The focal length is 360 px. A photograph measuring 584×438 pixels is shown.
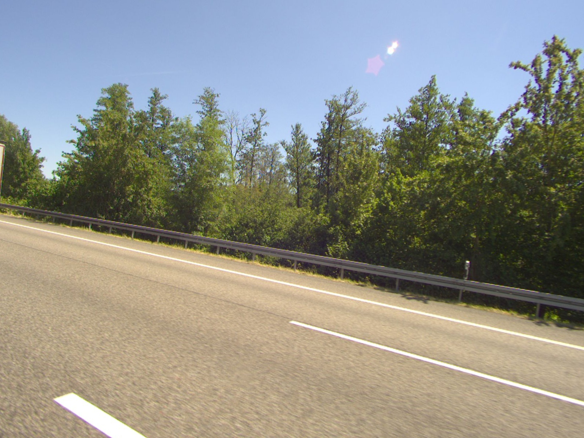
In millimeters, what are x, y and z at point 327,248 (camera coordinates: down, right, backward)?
(1359, 1640, -17189)

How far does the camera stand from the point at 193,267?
1122cm

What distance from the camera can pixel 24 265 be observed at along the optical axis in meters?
7.60

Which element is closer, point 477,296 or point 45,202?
point 477,296

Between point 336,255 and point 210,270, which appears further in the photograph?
point 336,255

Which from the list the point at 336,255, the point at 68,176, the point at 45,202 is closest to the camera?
the point at 336,255

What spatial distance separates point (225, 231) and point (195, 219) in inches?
99.5

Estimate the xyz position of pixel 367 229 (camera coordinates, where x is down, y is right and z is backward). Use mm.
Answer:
(467, 3368, -16525)

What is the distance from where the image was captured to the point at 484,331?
7.55m

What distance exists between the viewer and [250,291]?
839 centimetres

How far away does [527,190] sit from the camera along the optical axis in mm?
12864

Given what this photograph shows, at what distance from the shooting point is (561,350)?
6.83 m

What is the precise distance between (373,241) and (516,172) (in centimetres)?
631

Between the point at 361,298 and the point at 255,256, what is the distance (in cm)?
938

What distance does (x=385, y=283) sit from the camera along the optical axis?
14.4m

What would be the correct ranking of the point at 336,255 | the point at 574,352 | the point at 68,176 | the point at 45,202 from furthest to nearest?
1. the point at 45,202
2. the point at 68,176
3. the point at 336,255
4. the point at 574,352

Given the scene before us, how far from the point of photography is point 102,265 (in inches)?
358

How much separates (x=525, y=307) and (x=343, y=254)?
263 inches

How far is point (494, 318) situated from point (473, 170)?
568cm

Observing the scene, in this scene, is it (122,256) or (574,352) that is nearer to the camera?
(574,352)

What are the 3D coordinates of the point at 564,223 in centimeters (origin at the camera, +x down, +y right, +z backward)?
(14, 879, -1221)

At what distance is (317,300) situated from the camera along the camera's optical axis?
27.3ft

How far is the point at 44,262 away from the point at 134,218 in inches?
612
